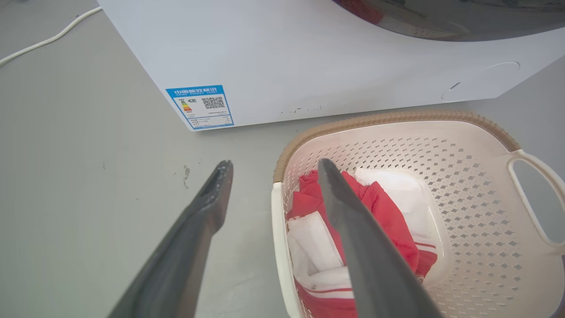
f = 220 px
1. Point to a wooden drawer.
This image doesn't seem to have a wooden drawer in it.
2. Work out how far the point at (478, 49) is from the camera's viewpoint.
About 27.3 centimetres
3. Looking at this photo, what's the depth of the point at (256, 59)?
About 23.9 centimetres
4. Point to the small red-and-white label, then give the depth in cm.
There isn't a small red-and-white label in this view.
